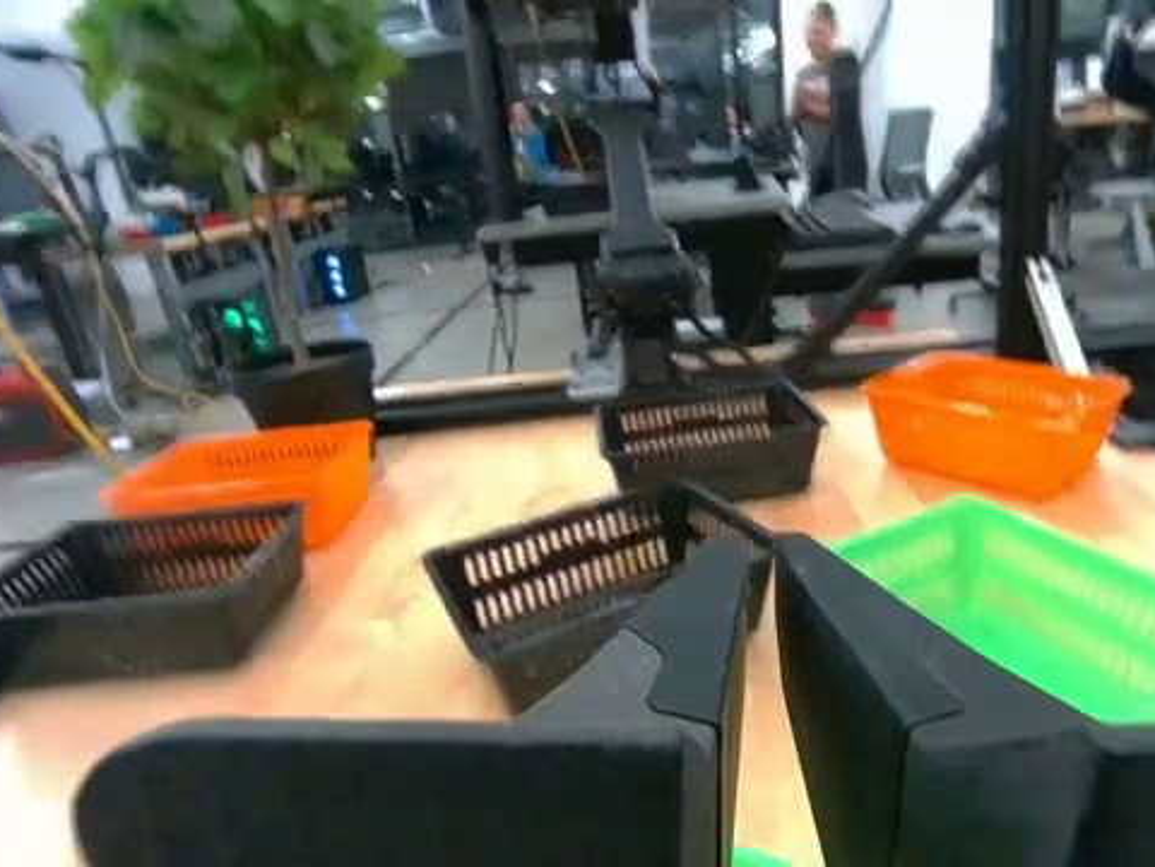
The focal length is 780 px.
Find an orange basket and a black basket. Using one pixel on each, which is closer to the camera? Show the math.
Orange basket: at (994, 422), depth ≈ 51.9 cm
Black basket: at (116, 629), depth ≈ 39.0 cm
Comparison: 39.0 < 51.9
Closer: black basket
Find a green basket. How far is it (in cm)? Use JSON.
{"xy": [1144, 653], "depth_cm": 32.2}
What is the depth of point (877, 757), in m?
0.065
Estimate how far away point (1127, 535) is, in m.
0.463
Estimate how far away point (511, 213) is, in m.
1.172
